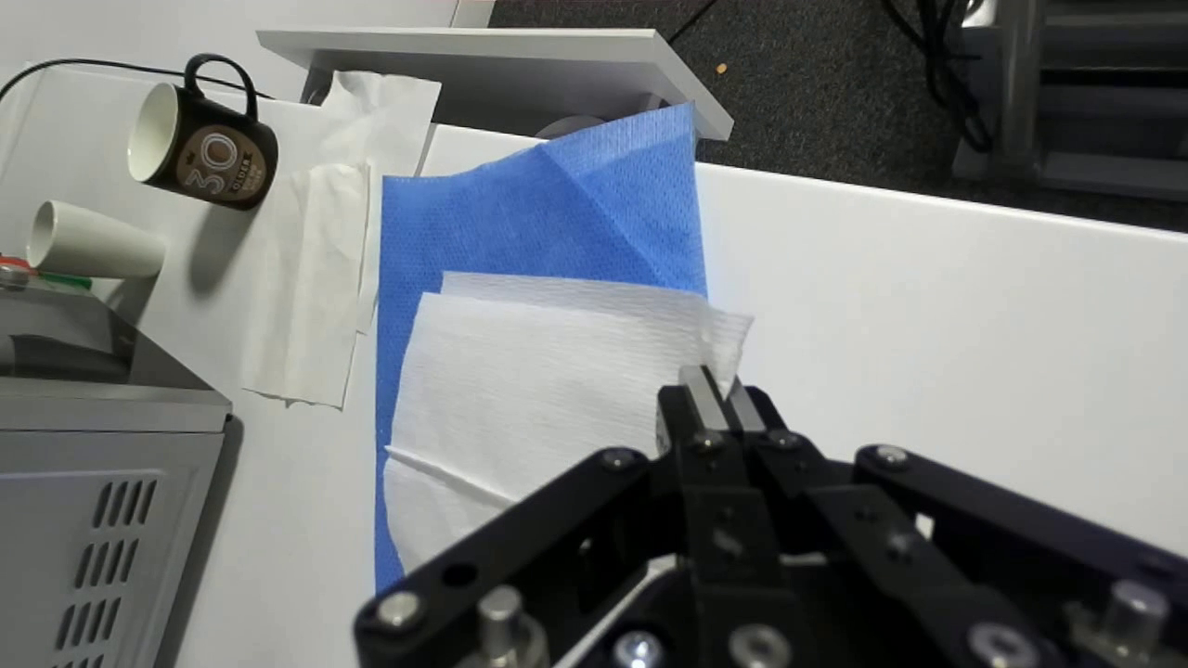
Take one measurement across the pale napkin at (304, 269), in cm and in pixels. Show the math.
True size ≈ 19.0 cm
Opposite edges: (293, 399), (314, 167)
Apparent size = √((314 - 293)² + (399 - 167)²) = 233 px
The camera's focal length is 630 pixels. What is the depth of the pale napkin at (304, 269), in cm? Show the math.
Distance from the camera = focal length × true size / apparent size = 630 × 19.0 / 233 = 51.4 cm
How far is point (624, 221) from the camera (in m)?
0.348
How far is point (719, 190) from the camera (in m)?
0.332
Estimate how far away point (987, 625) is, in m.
0.071
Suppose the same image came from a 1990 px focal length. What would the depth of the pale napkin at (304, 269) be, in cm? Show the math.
Distance from the camera = focal length × true size / apparent size = 1990 × 19.0 / 233 = 162.3 cm
